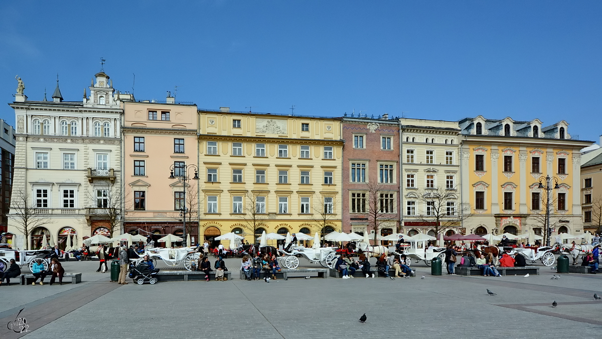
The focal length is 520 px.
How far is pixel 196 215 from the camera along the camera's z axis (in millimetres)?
49938

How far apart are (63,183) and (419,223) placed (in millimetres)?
35305

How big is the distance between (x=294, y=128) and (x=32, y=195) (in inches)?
992

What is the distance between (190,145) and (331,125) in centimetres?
1467

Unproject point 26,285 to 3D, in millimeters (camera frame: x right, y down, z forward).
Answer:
(-11101, 4672, 21000)

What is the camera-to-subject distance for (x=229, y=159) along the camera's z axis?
5119cm

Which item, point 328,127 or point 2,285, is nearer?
point 2,285

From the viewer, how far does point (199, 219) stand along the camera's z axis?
163 feet

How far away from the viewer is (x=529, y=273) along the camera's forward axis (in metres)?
25.5

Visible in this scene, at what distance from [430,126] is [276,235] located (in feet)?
77.6

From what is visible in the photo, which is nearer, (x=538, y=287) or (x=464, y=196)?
(x=538, y=287)

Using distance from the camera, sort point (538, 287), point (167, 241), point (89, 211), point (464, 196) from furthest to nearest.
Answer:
point (464, 196), point (89, 211), point (167, 241), point (538, 287)

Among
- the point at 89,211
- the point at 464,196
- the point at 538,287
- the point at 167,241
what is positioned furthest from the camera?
the point at 464,196

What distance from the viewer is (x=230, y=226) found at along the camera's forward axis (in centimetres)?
5056

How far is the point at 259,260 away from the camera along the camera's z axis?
23.5m

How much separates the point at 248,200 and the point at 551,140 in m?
35.1

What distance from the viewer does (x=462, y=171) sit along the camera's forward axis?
56.7 m

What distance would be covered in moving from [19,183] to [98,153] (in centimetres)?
702

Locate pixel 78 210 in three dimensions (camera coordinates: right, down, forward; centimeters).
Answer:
(-2014, 372, 4694)

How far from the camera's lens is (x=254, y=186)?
51656 mm

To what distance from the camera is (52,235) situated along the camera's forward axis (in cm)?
4616

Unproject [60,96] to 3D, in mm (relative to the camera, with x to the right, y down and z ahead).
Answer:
(-30815, -9318, 66438)
